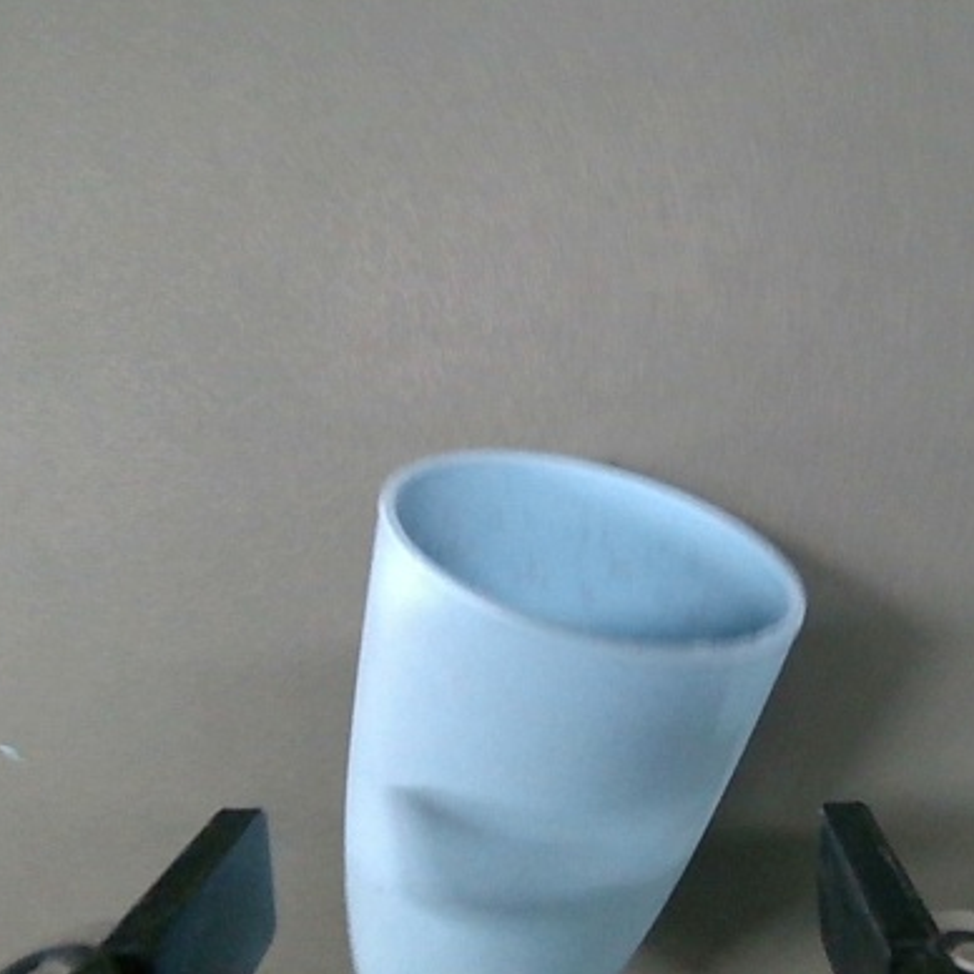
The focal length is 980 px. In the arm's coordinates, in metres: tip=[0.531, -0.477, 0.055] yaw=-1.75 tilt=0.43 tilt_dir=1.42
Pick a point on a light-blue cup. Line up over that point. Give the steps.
Light-blue cup: pixel (566, 681)
Where the gripper would land: (563, 859)
Gap right in the image ≈ 0.006 m
Gap up in the image ≈ 0.035 m
Image right, in the arm's axes = (cos(yaw), sin(yaw)) = (cos(-1.75), sin(-1.75)) = (-0.178, -0.984)
Image up, in the arm's axes = (-sin(yaw), cos(yaw)) = (0.984, -0.178)
Move = gap right × image right + gap up × image up = 0.006 × (-0.178, -0.984) + 0.035 × (0.984, -0.178) = (0.033, -0.012) m
New position = tip + move = (0.531, -0.477) + (0.033, -0.012) = (0.564, -0.489) m
Length of the move = √(0.033² + (-0.012)²) = 0.035 m
Lined up already (within 0.02 m)? 0.035 ≥ 0.02, so no
